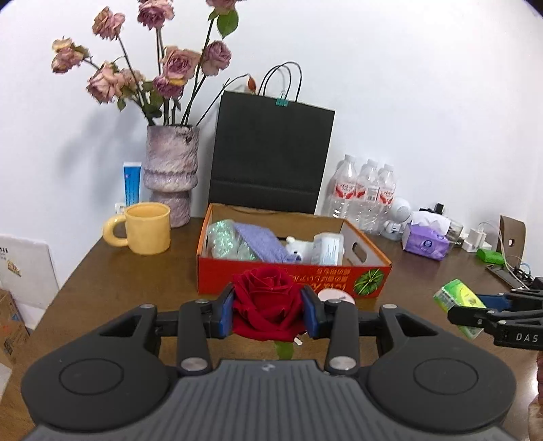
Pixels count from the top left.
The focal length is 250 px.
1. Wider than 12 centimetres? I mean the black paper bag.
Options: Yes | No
Yes
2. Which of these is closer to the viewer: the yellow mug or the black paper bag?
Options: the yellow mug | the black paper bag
the yellow mug
